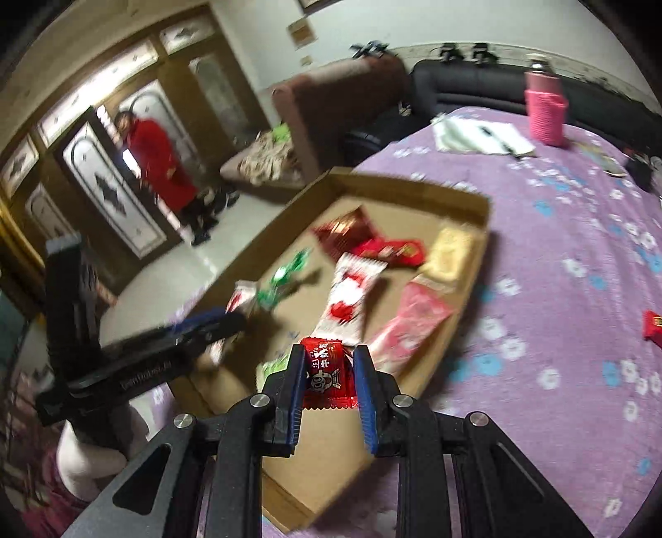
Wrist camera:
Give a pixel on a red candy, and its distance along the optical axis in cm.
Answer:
(325, 364), 11 centimetres
